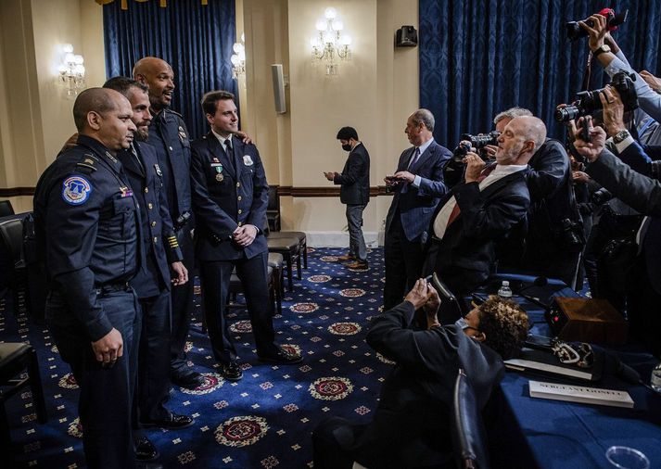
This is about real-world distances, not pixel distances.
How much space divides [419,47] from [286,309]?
4.28 metres

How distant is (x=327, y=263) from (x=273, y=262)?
75.0 inches

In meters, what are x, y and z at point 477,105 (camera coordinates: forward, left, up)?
(6.58, -2.00, 1.76)

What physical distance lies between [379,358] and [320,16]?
15.4 feet

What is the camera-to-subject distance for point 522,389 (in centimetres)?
139

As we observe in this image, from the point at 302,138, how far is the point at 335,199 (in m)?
0.91

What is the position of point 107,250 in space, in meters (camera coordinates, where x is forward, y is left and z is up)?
(1.63, 0.75, -0.05)

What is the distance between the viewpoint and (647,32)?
6.16 metres

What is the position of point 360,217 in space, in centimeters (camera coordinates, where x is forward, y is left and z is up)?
(541, -33, 19)

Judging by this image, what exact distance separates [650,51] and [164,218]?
261 inches

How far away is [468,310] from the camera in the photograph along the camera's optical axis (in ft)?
6.74

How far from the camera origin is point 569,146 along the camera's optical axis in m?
2.15

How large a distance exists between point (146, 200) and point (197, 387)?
1.16 meters

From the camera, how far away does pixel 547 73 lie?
640cm

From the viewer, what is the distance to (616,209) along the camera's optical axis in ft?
10.3

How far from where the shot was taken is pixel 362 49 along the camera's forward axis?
613 cm

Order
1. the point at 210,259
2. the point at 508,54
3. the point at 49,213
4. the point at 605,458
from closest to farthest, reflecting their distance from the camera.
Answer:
the point at 605,458, the point at 49,213, the point at 210,259, the point at 508,54

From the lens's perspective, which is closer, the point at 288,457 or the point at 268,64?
the point at 288,457

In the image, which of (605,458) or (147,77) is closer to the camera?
(605,458)

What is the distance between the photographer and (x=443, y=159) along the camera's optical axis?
333 cm

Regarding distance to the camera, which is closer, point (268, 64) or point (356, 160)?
point (356, 160)

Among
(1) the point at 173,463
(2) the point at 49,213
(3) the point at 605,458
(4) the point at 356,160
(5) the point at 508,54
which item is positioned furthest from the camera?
(5) the point at 508,54

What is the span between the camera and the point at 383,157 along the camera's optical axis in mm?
6652
